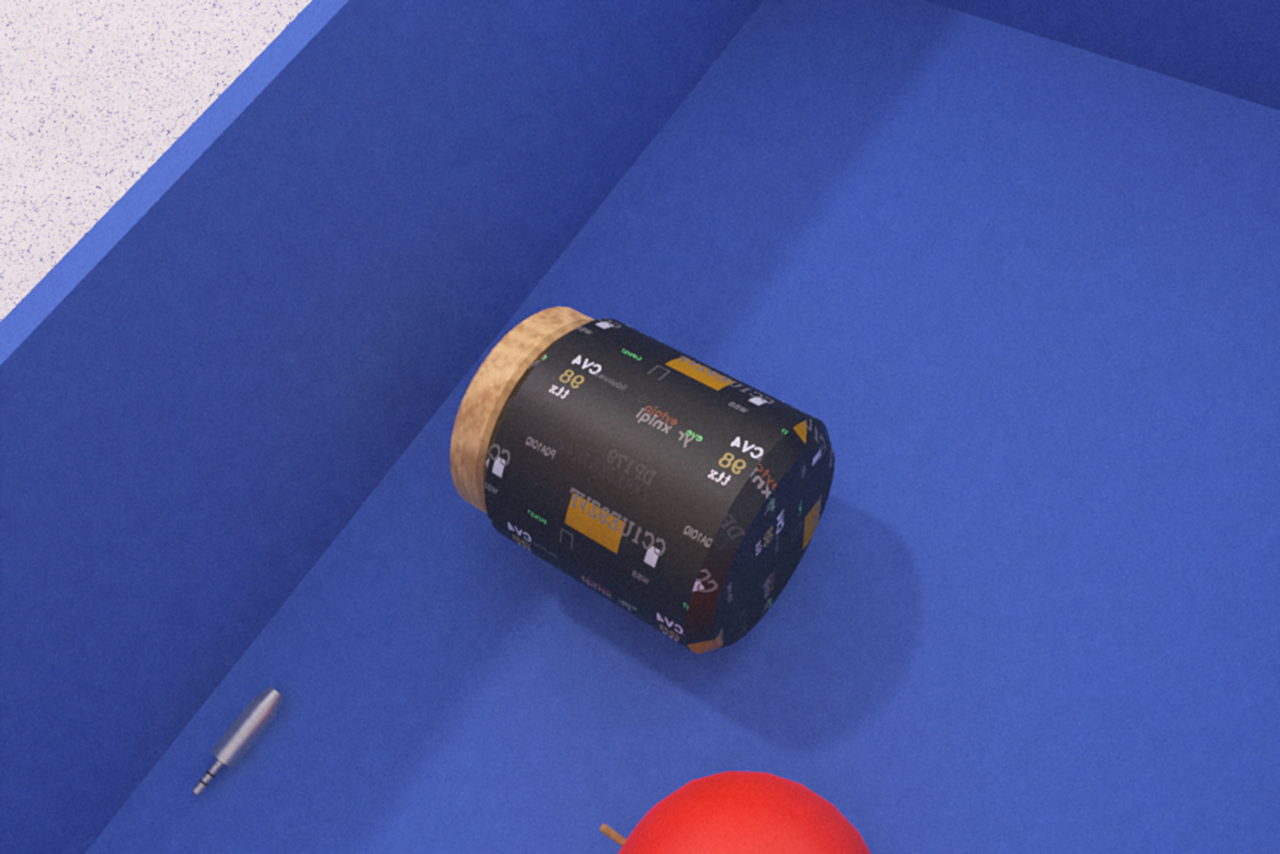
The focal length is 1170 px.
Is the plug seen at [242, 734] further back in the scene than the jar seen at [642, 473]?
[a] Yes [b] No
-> a
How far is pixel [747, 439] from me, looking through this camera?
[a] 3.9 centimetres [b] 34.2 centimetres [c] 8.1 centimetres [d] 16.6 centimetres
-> b
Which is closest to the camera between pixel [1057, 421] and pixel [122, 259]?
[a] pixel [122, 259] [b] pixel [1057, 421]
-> a
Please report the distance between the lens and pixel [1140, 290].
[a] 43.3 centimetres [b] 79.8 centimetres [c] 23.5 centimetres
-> a
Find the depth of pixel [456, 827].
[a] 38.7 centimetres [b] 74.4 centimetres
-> a
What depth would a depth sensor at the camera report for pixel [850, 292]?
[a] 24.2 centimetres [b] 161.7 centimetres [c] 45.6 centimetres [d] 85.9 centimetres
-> c
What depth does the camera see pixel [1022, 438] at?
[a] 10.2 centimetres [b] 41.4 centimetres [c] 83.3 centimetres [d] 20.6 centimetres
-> b
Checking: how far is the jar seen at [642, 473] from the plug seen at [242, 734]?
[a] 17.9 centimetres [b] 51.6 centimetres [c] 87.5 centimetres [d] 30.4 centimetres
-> a
